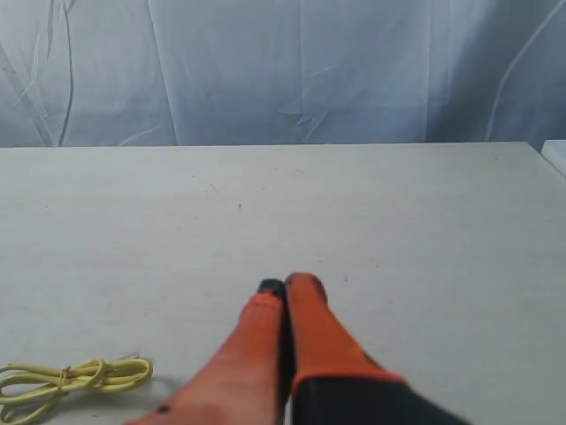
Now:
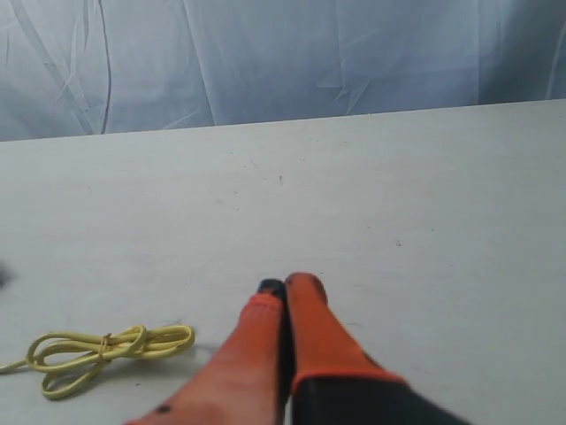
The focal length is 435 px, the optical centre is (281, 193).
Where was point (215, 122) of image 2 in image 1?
[178, 142]
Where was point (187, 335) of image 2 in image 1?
[145, 369]
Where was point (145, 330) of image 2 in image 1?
[104, 363]
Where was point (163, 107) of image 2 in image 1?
[125, 121]
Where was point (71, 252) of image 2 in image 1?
[27, 275]
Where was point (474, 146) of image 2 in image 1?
[419, 185]
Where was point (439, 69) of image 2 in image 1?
[392, 105]
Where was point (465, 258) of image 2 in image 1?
[404, 296]
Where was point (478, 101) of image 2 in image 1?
[426, 139]
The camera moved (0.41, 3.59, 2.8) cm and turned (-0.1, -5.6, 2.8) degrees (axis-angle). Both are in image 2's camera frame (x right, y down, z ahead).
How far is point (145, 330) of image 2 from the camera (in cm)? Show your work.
Same point in image 1: (104, 363)
Lens distortion: small
Without the rotation = (104, 363) rotated by (0.1, 5.6, -2.8) degrees = (160, 364)
Disparity in y = 364 − 330 = 34 px
Pixels from centre = 364 − 193 = 171 px
Depth = (focal length × move down − pixels from centre × move ahead) / disparity = (435 × 3.59 − 171 × 2.8) / 34 = (1561.65 − 478.8) / 34 = 1082.85 / 34 = 31.8 cm
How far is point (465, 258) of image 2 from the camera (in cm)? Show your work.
Same point in image 1: (404, 296)
Lens distortion: small
Without the rotation = (404, 296) rotated by (0.1, 5.6, -2.8) degrees = (456, 291)
Disparity in y = 291 − 258 = 33 px
Pixels from centre = 291 − 193 = 98 px
Depth = (focal length × move down − pixels from centre × move ahead) / disparity = (435 × 3.59 − 98 × 2.8) / 33 = (1561.65 − 274.4) / 33 = 1287.25 / 33 = 39.0 cm
